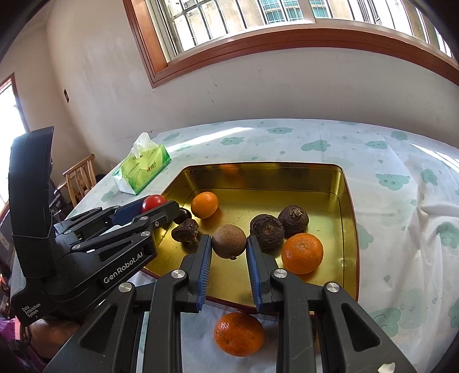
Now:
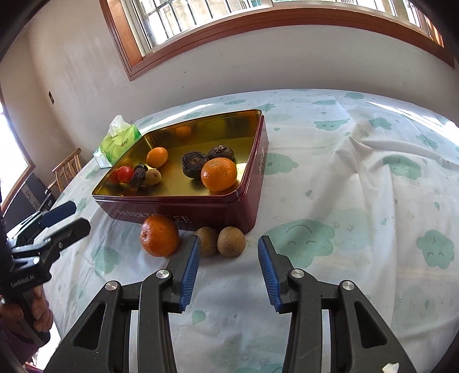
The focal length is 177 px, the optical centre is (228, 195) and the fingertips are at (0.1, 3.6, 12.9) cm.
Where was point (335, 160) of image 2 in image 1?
[407, 237]
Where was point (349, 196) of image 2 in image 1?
[413, 276]
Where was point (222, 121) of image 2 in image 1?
[286, 169]
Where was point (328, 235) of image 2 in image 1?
[395, 318]
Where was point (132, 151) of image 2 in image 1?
[169, 188]
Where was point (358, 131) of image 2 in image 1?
[419, 195]
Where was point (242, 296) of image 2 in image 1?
out of view
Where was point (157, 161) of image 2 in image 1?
[205, 211]
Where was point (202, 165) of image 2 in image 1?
[279, 237]
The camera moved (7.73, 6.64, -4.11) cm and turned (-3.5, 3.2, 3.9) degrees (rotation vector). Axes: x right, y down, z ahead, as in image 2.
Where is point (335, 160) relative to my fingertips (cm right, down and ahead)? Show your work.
Match in image 1: (407, 237)
Lens distortion: too large to triangulate
Depth by eye ≈ 17.1 cm
Right of the camera ≈ 12.1 cm
Down from the camera ≈ -4.0 cm
From the fingertips = (right, down, depth) − fingertips = (12.1, -4.0, 17.1) − (0.1, 3.6, 12.9) = (12.0, -7.6, 4.2) cm
If I closed now, would that point be between the fingertips? no
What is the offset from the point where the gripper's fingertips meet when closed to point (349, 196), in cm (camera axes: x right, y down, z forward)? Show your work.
Match in image 1: (413, 276)
Lens distortion: too large to triangulate
Depth by eye ≈ 14.8 cm
Right of the camera ≈ 12.1 cm
Down from the camera ≈ 0.1 cm
From the fingertips = (right, down, depth) − fingertips = (12.1, 0.1, 14.8) − (0.1, 3.6, 12.9) = (12.0, -3.5, 1.9) cm
If I closed now, would that point be between the fingertips? no
